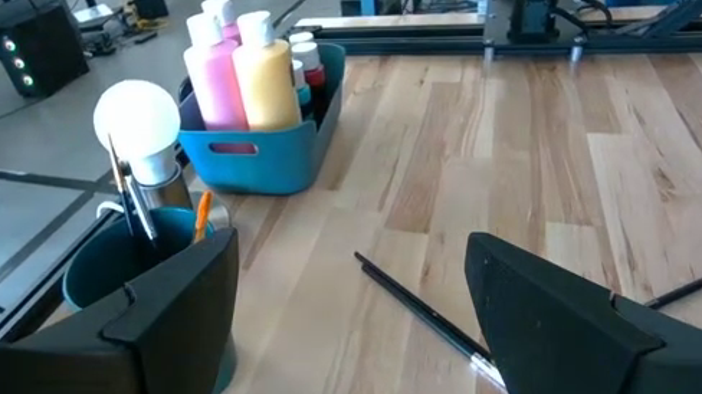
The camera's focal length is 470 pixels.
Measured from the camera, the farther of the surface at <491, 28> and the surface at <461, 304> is the surface at <491, 28>.
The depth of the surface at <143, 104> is 0.309 m.
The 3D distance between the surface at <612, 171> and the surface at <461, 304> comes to 0.208 m.
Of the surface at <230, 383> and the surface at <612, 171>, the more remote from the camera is the surface at <612, 171>.
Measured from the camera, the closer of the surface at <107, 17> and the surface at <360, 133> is the surface at <360, 133>.
